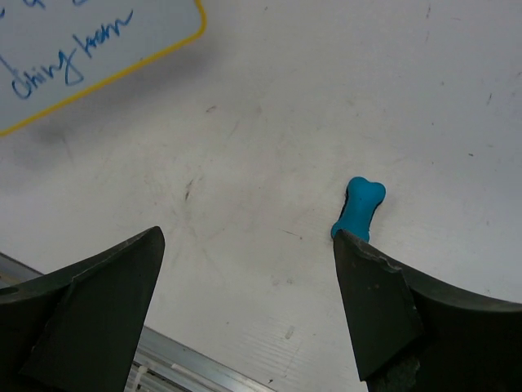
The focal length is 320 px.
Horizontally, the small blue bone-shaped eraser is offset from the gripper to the right.
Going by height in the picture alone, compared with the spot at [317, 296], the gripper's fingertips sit higher.
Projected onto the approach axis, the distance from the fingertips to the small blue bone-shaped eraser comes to 13cm.
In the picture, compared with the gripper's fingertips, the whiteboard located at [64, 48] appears higher.
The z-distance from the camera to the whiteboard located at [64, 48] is 33cm.
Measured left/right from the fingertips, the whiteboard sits 20cm left.
